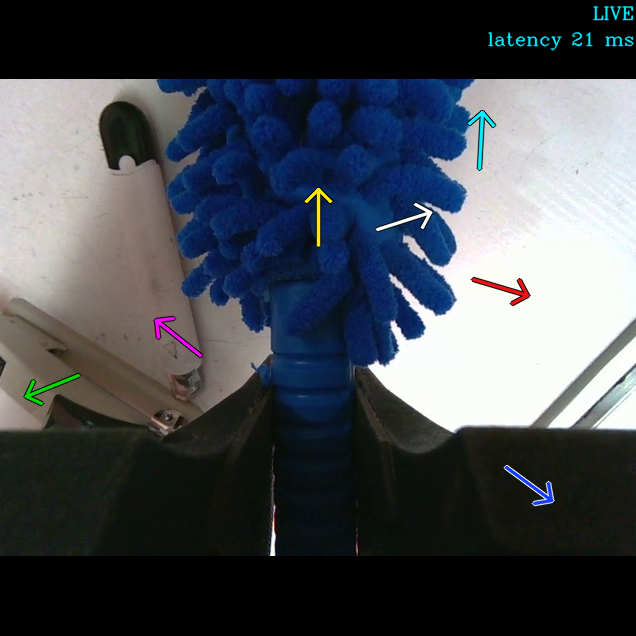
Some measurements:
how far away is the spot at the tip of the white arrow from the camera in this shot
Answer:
~0.110m.
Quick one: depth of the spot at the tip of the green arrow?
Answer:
~0.208m.
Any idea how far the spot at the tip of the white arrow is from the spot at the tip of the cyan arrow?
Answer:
~0.117m.
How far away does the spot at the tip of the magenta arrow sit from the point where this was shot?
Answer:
~0.224m.
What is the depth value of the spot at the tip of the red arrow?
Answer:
~0.201m.
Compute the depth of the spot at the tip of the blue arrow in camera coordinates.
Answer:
~0.031m.
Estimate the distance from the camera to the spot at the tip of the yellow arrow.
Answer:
~0.100m.
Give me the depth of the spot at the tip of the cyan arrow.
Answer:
~0.189m.
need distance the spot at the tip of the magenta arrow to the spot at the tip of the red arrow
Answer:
~0.203m.
